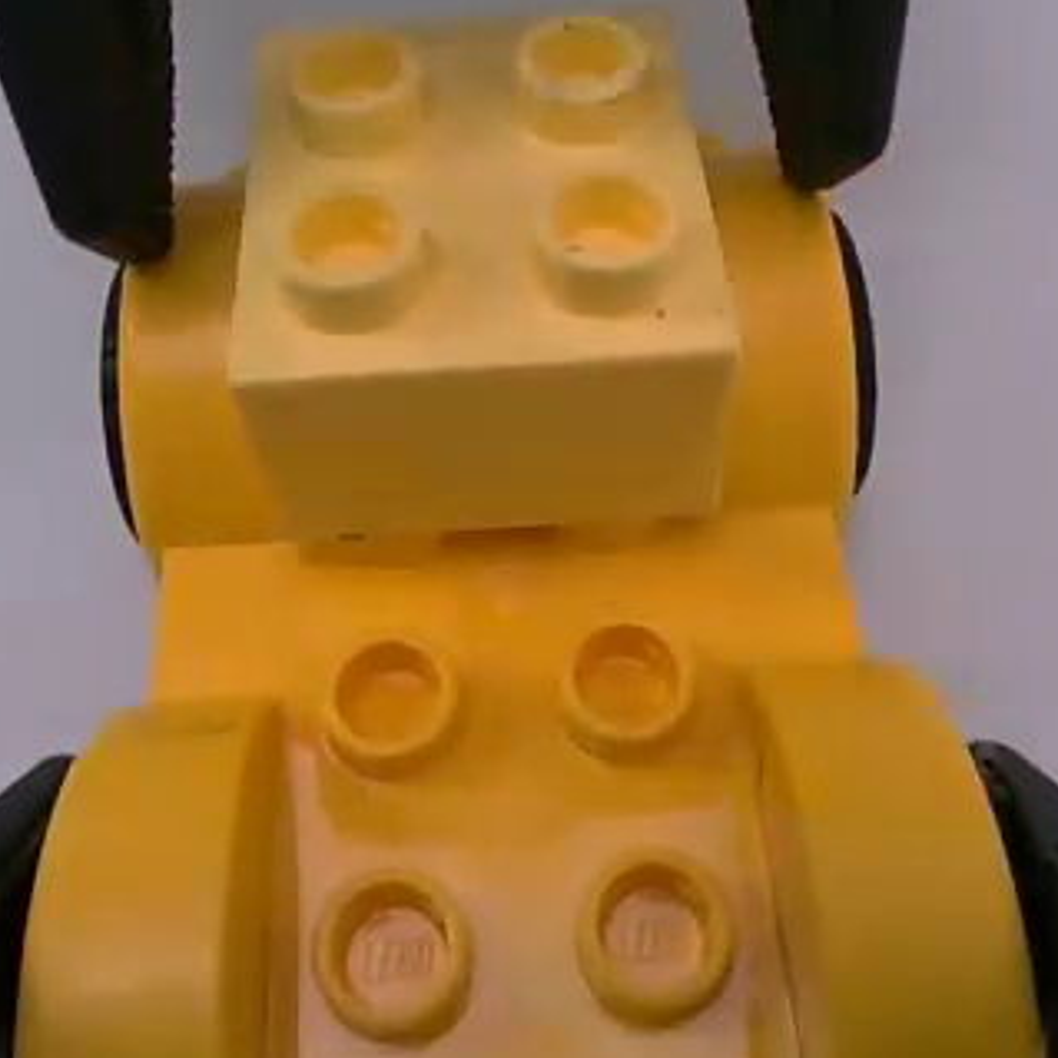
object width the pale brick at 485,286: 1.3 in
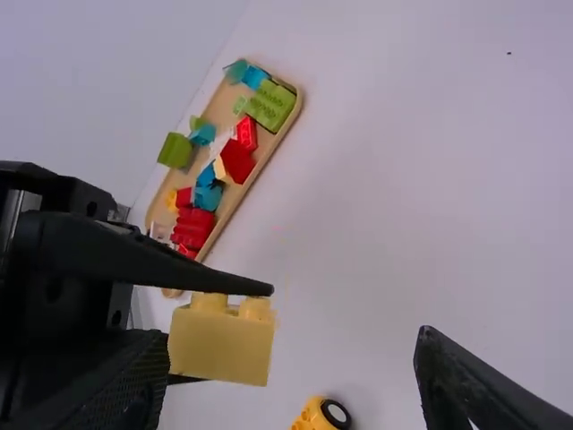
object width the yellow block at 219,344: 1.3 in
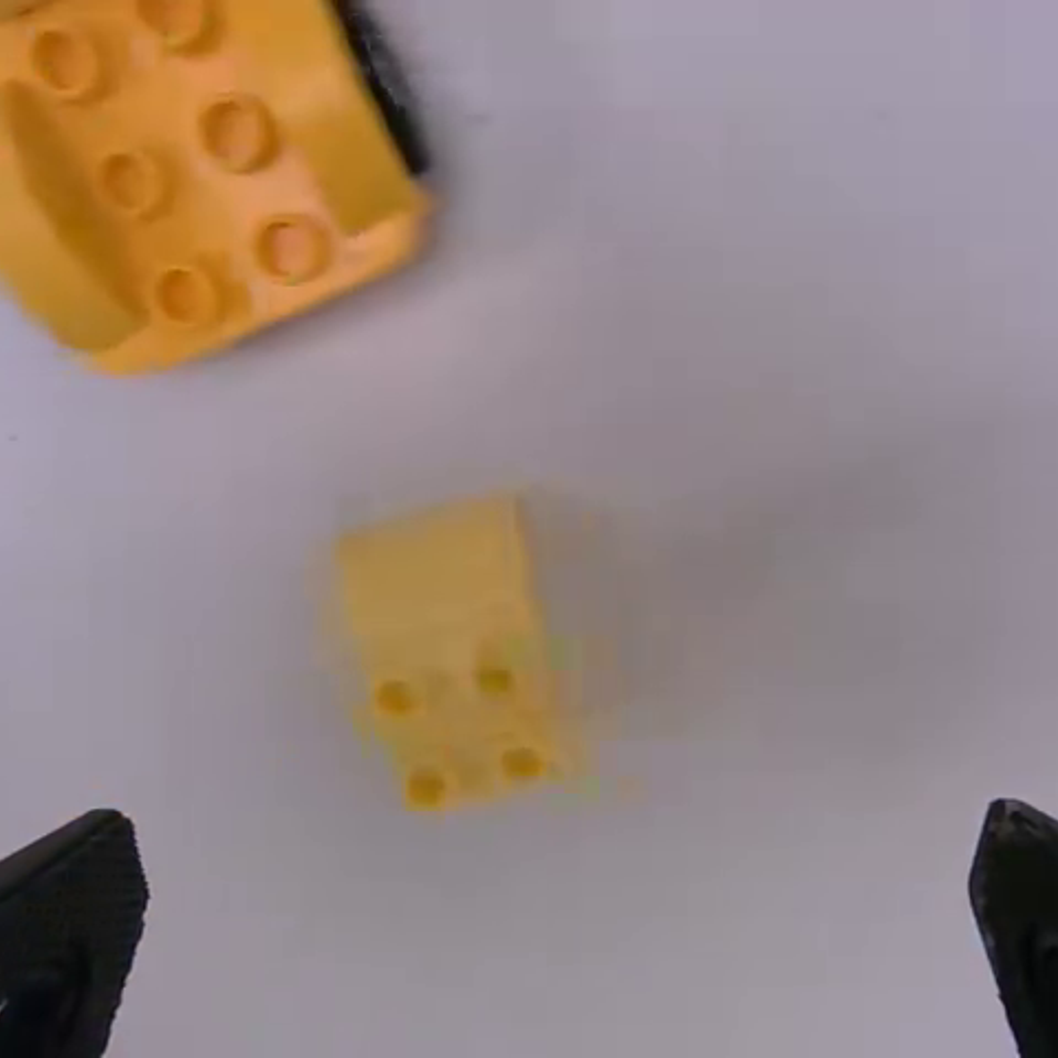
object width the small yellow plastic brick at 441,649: 1.2 in
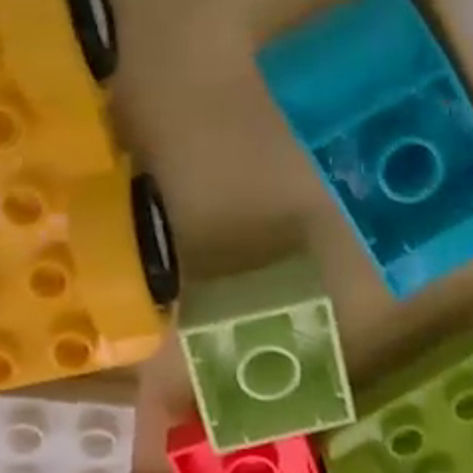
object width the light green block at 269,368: 1.3 in
